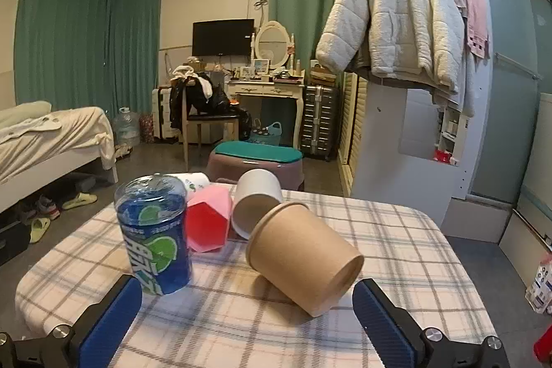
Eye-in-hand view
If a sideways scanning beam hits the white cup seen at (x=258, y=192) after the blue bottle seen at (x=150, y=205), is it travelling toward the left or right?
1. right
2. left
1
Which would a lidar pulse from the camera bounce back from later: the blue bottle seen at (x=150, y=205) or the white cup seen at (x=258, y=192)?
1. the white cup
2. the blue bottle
1
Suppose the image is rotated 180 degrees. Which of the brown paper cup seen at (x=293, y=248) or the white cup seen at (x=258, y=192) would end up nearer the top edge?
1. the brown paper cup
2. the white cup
1
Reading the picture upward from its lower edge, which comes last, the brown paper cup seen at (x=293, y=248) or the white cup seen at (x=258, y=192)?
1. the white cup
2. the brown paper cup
1
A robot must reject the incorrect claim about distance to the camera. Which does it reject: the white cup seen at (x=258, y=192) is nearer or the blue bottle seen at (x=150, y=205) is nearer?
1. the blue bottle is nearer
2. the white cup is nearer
2
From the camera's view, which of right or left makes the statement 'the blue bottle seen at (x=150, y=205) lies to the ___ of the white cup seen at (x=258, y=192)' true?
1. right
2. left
2
